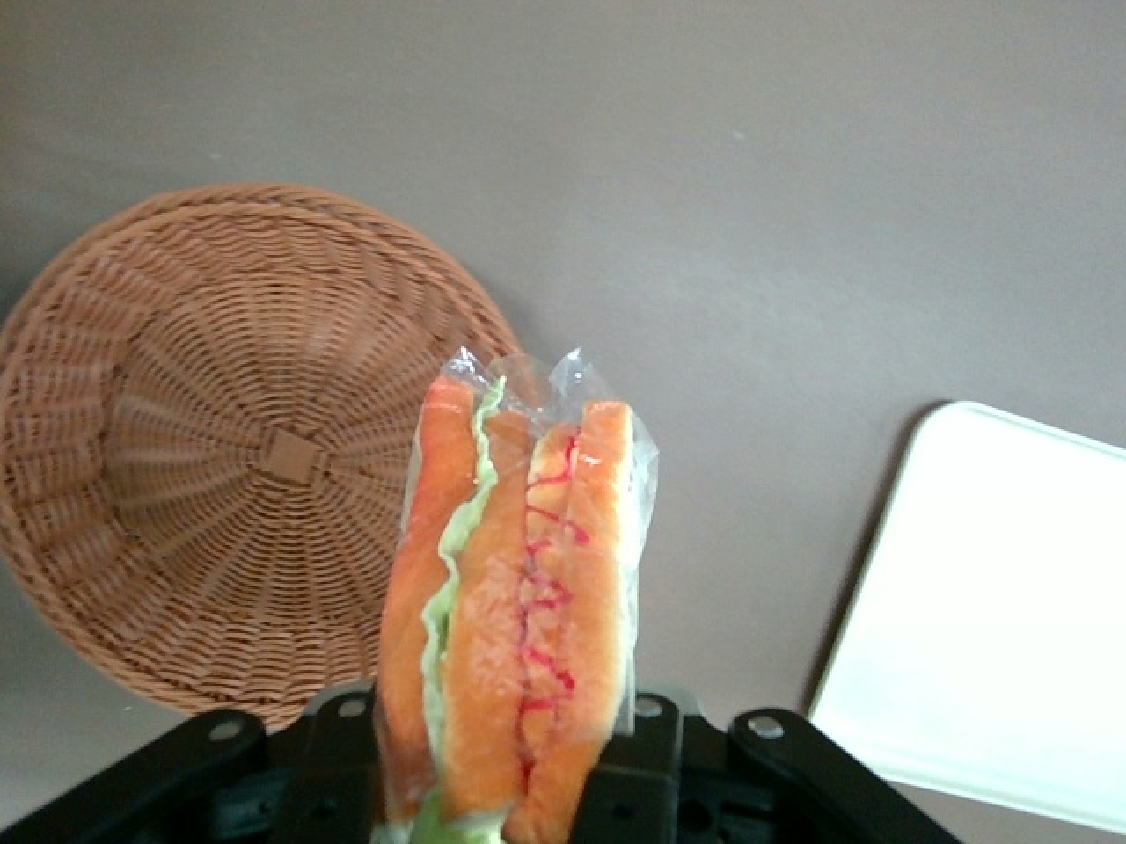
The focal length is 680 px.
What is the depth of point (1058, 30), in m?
0.412
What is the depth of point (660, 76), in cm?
39.5
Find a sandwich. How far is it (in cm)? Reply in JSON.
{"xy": [523, 616], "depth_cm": 10.7}
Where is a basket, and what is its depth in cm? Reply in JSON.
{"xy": [213, 442], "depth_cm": 39.1}
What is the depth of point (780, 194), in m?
0.413
